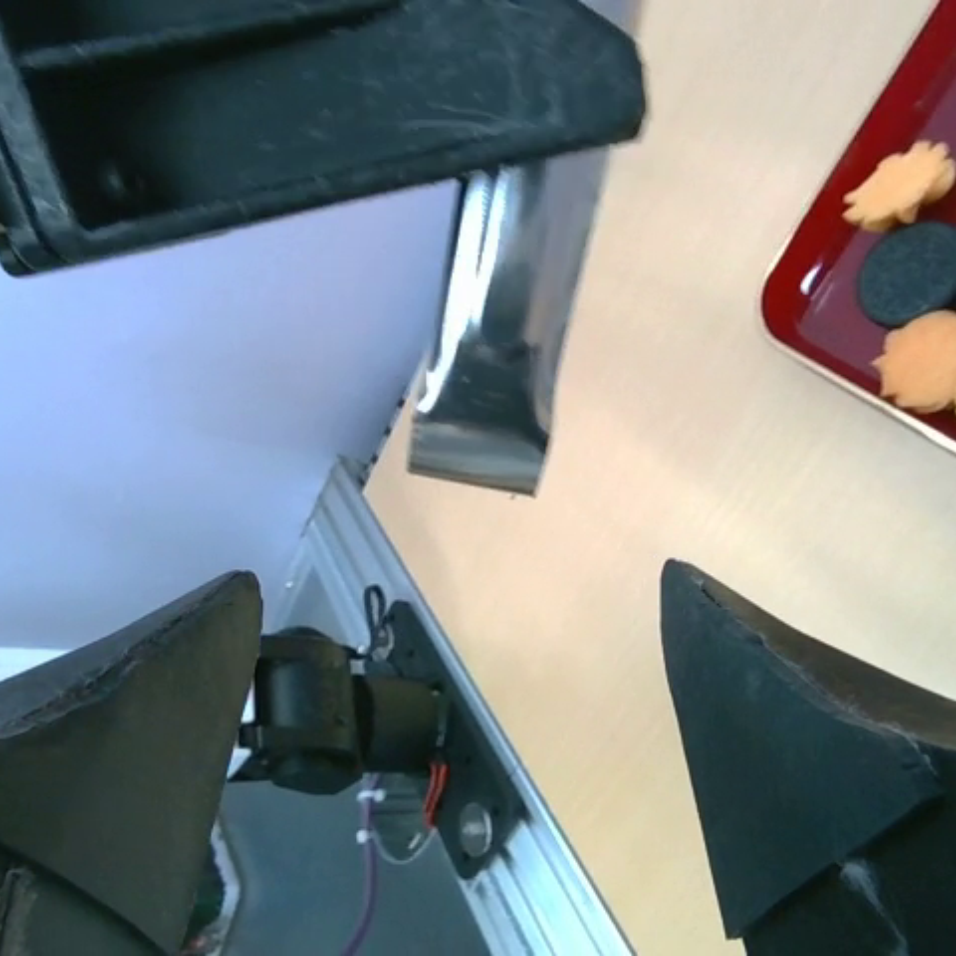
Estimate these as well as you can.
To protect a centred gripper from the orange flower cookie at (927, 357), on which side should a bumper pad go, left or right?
right

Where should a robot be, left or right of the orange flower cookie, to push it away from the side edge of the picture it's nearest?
right

